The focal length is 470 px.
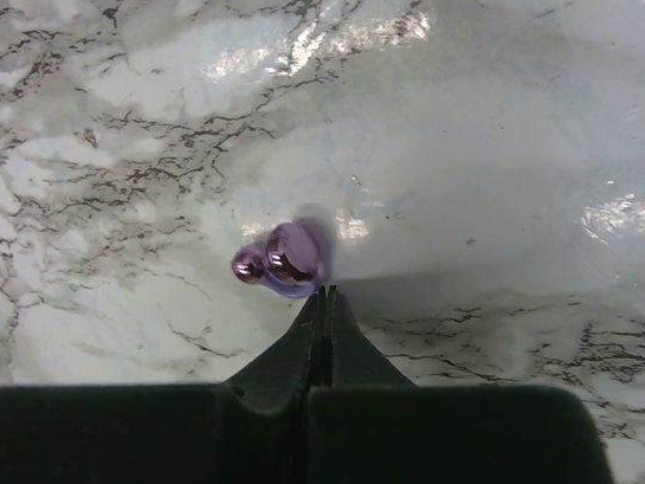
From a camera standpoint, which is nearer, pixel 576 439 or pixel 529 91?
pixel 576 439

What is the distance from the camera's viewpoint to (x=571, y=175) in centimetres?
11.1

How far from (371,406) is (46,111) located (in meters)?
0.181

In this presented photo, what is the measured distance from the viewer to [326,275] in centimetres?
15.0

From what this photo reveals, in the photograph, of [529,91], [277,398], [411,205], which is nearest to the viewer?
[277,398]

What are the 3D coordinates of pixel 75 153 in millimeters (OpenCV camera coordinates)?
(-90, -32, 172)

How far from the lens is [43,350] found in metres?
0.229

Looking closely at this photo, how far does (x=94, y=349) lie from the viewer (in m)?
0.213

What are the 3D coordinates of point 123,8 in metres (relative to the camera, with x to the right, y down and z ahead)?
(-0.060, -0.070, 0.143)

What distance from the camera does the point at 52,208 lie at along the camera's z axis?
0.617ft

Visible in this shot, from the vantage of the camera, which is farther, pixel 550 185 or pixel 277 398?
pixel 550 185

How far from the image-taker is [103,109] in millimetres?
160

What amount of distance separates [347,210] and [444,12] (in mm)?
58

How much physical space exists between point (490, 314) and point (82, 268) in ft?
0.525

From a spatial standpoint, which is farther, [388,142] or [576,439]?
[388,142]

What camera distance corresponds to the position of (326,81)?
0.416 ft

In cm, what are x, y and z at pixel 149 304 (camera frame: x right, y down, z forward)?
(-6.8, 2.5, 18.7)

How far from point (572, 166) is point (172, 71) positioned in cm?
11.7

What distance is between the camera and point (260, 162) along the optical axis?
144 millimetres

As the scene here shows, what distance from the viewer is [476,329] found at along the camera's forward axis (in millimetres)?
137

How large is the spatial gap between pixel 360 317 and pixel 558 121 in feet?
0.268

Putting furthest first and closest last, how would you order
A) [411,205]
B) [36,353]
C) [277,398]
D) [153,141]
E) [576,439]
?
[36,353] > [153,141] > [411,205] > [277,398] > [576,439]

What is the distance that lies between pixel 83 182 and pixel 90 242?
0.024 m
